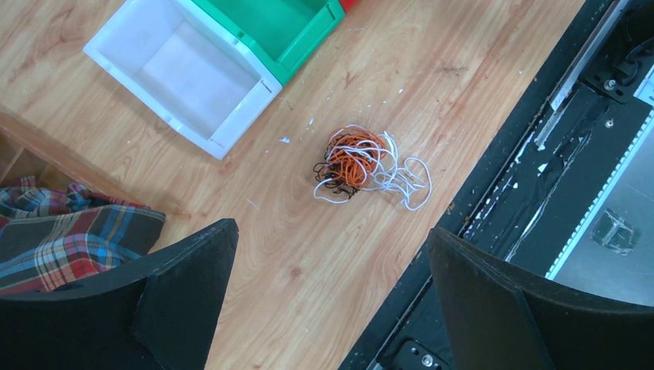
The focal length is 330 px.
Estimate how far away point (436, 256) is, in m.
0.133
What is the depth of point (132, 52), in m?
0.407
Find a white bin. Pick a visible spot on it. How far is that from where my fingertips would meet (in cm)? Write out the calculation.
Where the fingertips would meet: pixel (331, 229), depth ≈ 14.9 cm
White bin: pixel (184, 65), depth ≈ 43.9 cm
Ahead = object depth − fingertip depth = 43.9 − 14.9 = 29.0 cm
Right of the fingertips ≈ -19.6 cm
Down from the fingertips ≈ -18.1 cm
Total distance = √(ahead² + right² + down²) = √(29.0² + (-19.6)² + (-18.1)²) = 39.4 cm
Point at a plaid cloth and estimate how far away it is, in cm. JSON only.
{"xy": [75, 231], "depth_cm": 31.2}
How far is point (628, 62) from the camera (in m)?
0.436
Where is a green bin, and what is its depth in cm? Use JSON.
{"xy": [282, 27], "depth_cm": 44.3}
